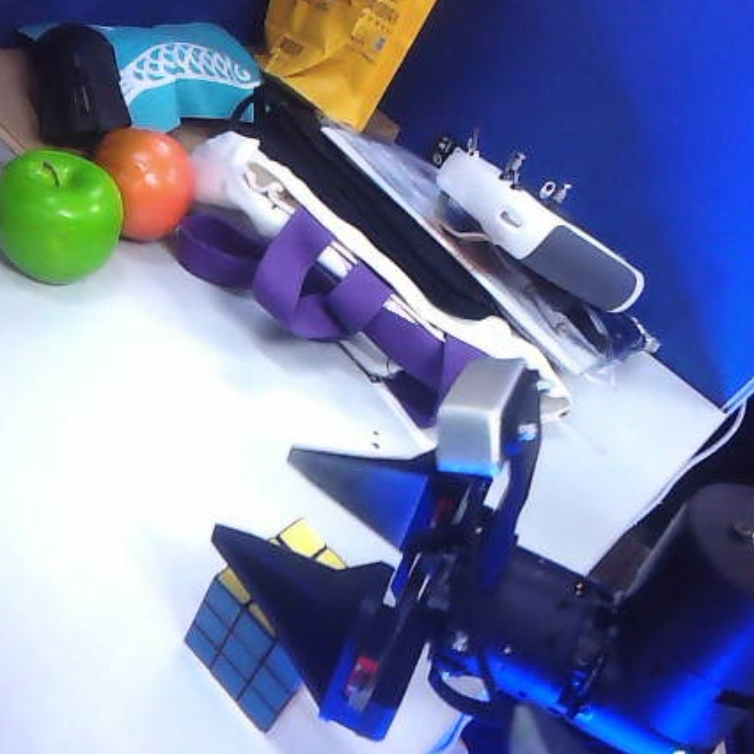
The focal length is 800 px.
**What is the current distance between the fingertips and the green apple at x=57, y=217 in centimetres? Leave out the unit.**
42.9

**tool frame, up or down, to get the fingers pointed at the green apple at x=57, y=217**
down

